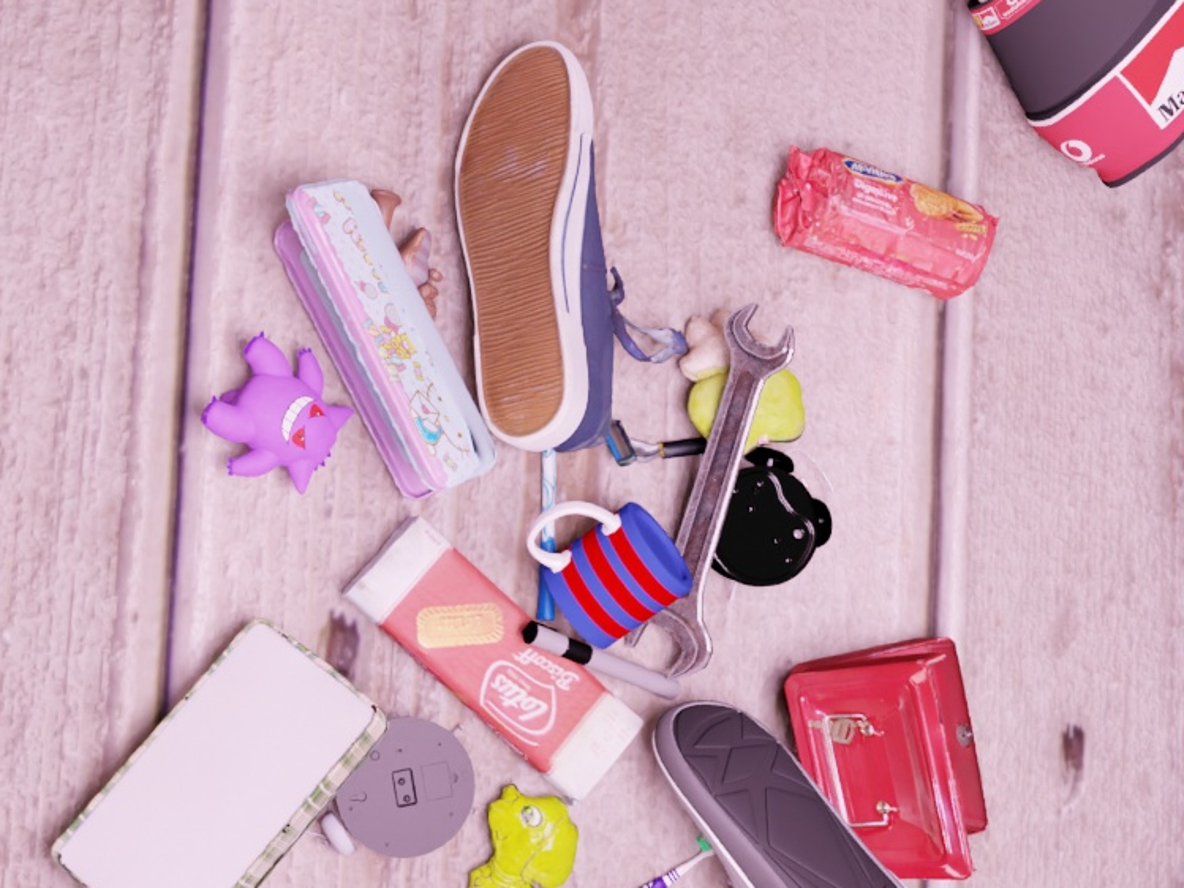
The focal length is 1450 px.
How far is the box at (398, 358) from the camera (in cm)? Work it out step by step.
Edge pixels: (305, 184), (457, 486)
Real size: about 22.3 cm
Size in the image = sqrt((457 - 305)^2 + (486 - 184)^2) = 338 px
Distance = focal length * real size / size in the image = 1450 * 22.3 / 338 = 95.7 cm
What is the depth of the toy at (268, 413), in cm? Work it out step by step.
Edge pixels: (310, 349), (230, 474)
Real size: about 9.9 cm
Size in the image = sqrt((310 - 230)^2 + (474 - 349)^2) = 148 px
Distance = focal length * real size / size in the image = 1450 * 9.9 / 148 = 97.0 cm
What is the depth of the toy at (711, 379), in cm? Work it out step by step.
Edge pixels: (678, 363), (800, 436)
Real size: about 10.5 cm
Size in the image = sqrt((800 - 678)^2 + (436 - 363)^2) = 142 px
Distance = focal length * real size / size in the image = 1450 * 10.5 / 142 = 107.2 cm
